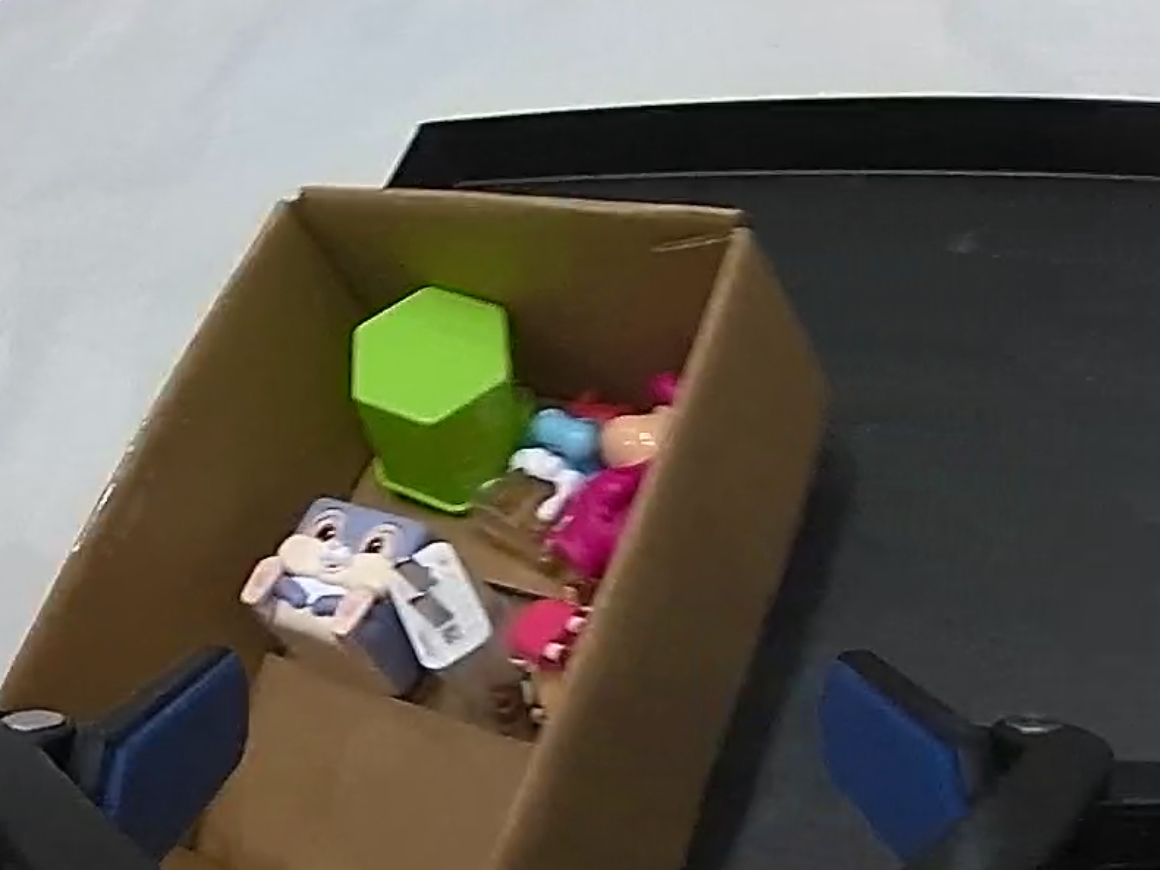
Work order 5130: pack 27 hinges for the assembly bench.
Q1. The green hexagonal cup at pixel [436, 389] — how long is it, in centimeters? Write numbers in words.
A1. Seven centimetres

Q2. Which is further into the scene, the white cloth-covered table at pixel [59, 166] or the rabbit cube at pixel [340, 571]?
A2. The white cloth-covered table

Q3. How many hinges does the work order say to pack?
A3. 27 hinges

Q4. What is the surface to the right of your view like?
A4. It is a dark, nearly black surface.

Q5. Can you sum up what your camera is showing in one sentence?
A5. An open cardboard box holds a green hexagonal container, a cube with a cartoon animal face and some colourful toy-like items, with my two blue-padded gripper fingers in the foreground.

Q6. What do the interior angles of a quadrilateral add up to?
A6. 360 degrees

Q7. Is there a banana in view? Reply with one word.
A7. No

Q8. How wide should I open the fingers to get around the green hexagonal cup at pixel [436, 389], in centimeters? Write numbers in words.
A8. Five centimetres

